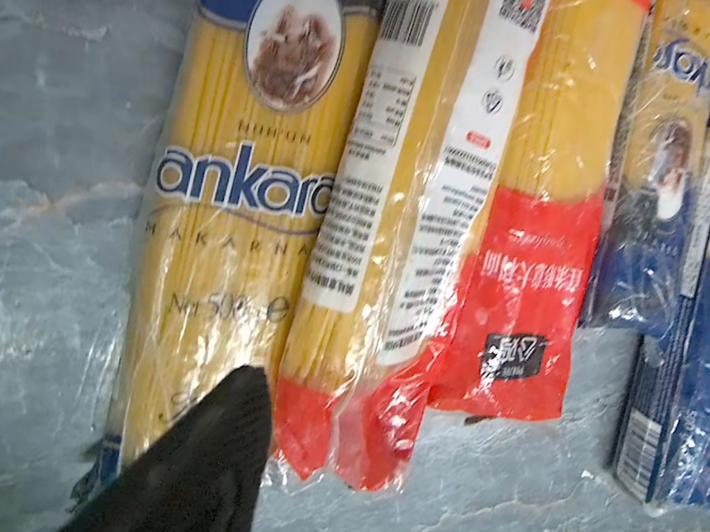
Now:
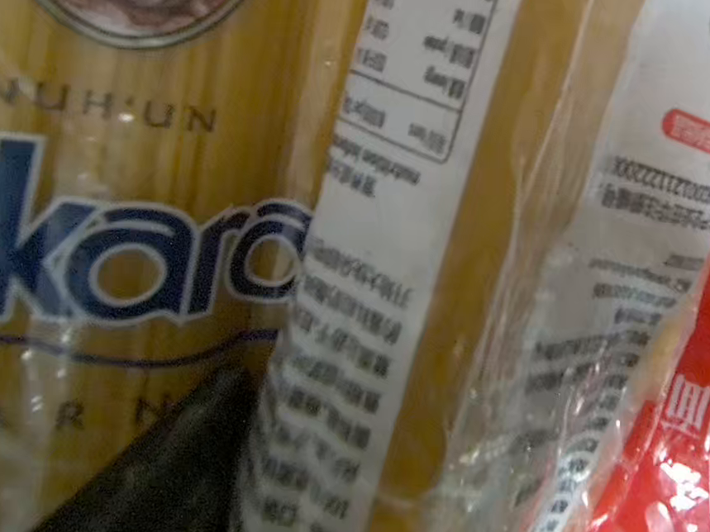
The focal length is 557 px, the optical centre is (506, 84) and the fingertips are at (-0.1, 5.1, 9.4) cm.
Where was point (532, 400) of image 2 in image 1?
[422, 235]
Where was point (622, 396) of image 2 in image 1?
[460, 241]
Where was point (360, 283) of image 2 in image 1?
[364, 188]
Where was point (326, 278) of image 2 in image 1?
[351, 188]
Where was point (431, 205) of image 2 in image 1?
[389, 160]
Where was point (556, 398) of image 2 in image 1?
[432, 237]
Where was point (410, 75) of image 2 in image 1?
[381, 120]
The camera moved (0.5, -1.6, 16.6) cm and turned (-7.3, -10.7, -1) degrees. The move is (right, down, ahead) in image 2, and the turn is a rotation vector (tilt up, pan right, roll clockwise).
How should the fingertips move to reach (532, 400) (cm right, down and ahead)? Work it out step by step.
Same point in image 1: (422, 235)
Lens distortion: small
With the camera's turn undone = (422, 235) rotated by (7.3, 10.7, 1) degrees = (526, 159)
Parallax in y = 159 - 400 = -241 px
Pixels from centre = 159 - 84 = 75 px
Depth = (focal length · move down - pixels from centre · move ahead) / parallax = (557 · (-1.6) - 75 · 16.6) / (-241) = (-891.2 - 1245) / (-241) = -2136.2 / (-241) = 8.9 cm
Right of the camera ≈ 0.4 cm
Down from the camera ≈ 4.7 cm
Offset = (right, down, depth) - fingertips = (0.4, 4.7, 8.9) - (-0.1, 5.1, 9.4) = (0.5, -0.4, -0.5) cm
Between the fingers? yes
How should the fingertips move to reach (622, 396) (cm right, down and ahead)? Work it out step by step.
Same point in image 1: (460, 241)
Lens distortion: small
With the camera's turn undone = (460, 241) rotated by (7.3, 10.7, 1) degrees = (562, 167)
Parallax in y = 167 - 396 = -229 px
Pixels from centre = 167 - 84 = 83 px
Depth = (focal length · move down - pixels from centre · move ahead) / parallax = (557 · (-1.6) - 83 · 16.6) / (-229) = (-891.2 - 1377.8) / (-229) = -2269 / (-229) = 9.9 cm
Right of the camera ≈ 2.1 cm
Down from the camera ≈ 5.2 cm
Offset = (right, down, depth) - fingertips = (2.1, 5.2, 9.9) - (-0.1, 5.1, 9.4) = (2.2, 0.1, 0.5) cm
Between the fingers? maybe
